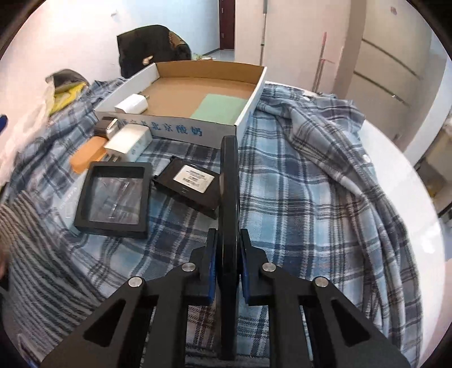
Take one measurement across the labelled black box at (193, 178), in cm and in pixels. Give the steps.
Actual size ≈ 3.5 cm
Edge pixels: (183, 202), (200, 166)
Size in pixels = sqrt((200 - 183)^2 + (202 - 166)^2) = 40 px
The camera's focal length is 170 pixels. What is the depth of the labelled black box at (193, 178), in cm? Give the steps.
Distance from the camera = focal length * actual size / size in pixels = 170 * 3.5 / 40 = 14.9 cm
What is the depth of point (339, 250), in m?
0.12
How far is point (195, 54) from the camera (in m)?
2.54
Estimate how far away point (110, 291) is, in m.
0.10
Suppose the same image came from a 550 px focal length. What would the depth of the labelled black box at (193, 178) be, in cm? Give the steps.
Distance from the camera = focal length * actual size / size in pixels = 550 * 3.5 / 40 = 48.1 cm
